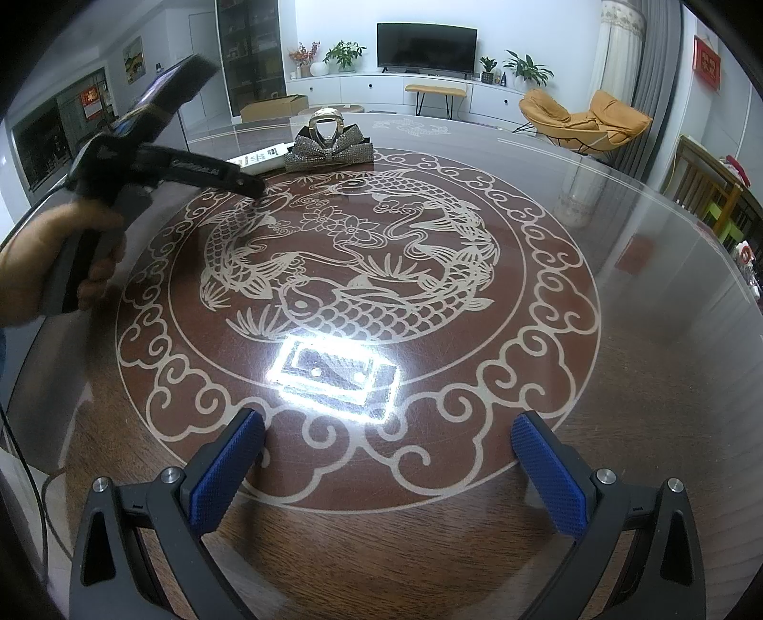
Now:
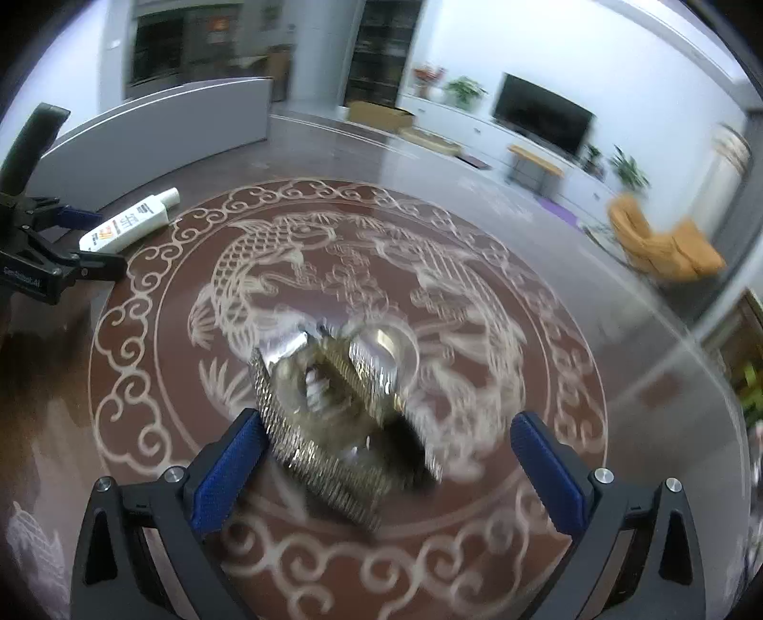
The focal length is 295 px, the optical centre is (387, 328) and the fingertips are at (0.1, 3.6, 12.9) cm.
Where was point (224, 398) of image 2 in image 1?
[260, 332]
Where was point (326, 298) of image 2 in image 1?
[308, 233]
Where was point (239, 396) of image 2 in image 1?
[272, 322]
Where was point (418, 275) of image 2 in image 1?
[371, 195]
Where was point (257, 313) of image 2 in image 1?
[257, 265]
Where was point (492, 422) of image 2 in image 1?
[481, 267]
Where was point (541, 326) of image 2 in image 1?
[488, 197]
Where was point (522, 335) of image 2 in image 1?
[474, 206]
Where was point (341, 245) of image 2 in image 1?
[300, 199]
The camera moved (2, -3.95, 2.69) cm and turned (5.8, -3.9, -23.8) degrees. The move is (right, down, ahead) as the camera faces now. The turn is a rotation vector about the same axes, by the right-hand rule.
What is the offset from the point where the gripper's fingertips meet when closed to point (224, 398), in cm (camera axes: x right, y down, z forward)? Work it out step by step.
Match in image 1: (260, 332)
Lens distortion: too large to triangulate
Depth by eye ≈ 11.4 cm
Right of the camera ≈ -7.2 cm
Down from the camera ≈ 3.1 cm
Offset = (right, down, depth) - fingertips = (-7.2, 3.1, 11.4) - (0.1, 3.6, 12.9) = (-7.3, -0.5, -1.5) cm
Would closing now pinch that exact spot? no
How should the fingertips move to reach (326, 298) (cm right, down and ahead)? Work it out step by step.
Match in image 1: (308, 233)
Lens distortion: too large to triangulate
Depth by eye ≈ 16.4 cm
Right of the camera = (x - centre x) * depth / focal length = (326 - 387) * 16.4 / 295 = -3.4 cm
Down from the camera = (y - centre y) * depth / focal length = (298 - 328) * 16.4 / 295 = -1.7 cm
Offset = (right, down, depth) - fingertips = (-3.4, -1.7, 16.4) - (0.1, 3.6, 12.9) = (-3.5, -5.3, 3.5) cm
Would closing now pinch that exact spot? no
